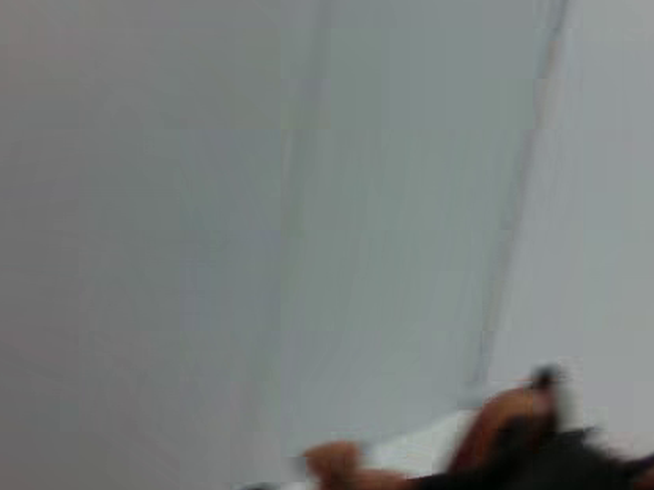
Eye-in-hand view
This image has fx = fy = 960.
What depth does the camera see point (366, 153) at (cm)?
73 centimeters from the camera.

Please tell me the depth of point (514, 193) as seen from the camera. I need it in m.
Estimated at 0.93 meters.

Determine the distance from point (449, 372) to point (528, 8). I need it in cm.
Somewhere around 34 centimeters.

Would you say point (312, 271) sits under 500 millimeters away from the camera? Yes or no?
No.

